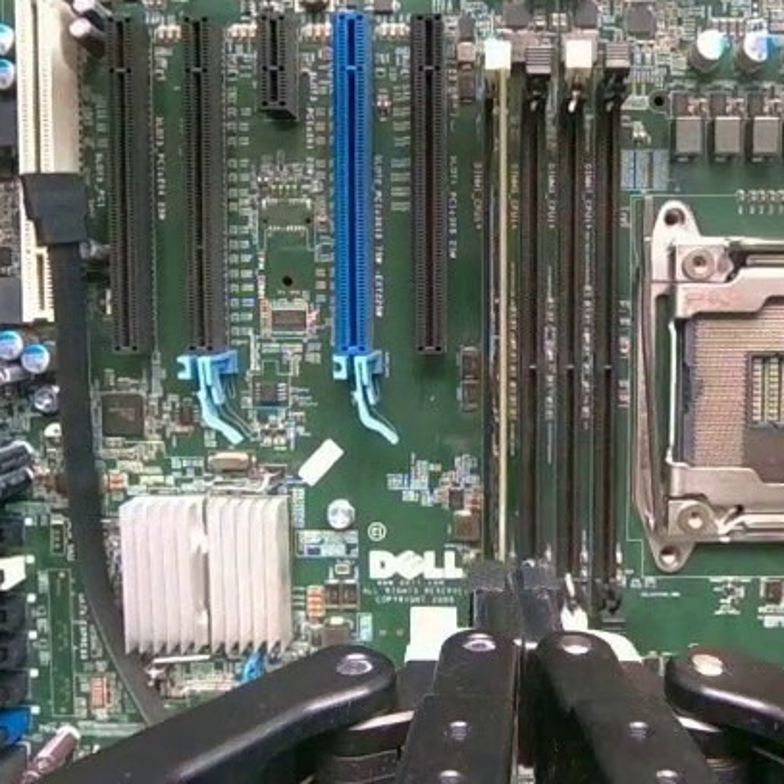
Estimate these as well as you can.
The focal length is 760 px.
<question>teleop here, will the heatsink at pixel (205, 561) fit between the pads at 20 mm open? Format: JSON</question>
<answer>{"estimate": false}</answer>
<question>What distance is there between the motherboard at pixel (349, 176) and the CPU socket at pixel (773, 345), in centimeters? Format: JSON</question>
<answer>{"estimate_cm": 12.4}</answer>
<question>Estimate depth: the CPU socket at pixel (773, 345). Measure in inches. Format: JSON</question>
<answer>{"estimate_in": 8.2}</answer>
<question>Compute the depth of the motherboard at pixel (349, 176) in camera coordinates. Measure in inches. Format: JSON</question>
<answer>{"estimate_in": 7.9}</answer>
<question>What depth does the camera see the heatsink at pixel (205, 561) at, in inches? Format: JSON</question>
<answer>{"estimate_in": 8.2}</answer>
